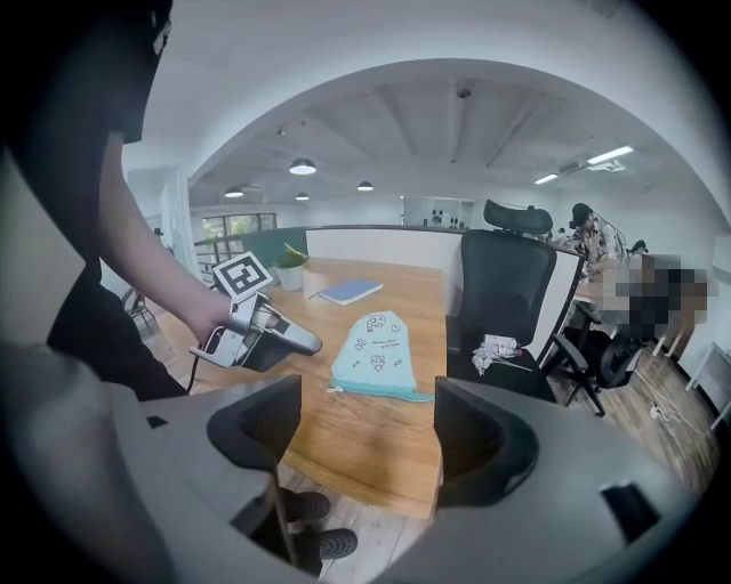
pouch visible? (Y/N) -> Y
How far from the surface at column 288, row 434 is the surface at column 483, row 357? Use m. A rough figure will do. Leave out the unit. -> 0.85
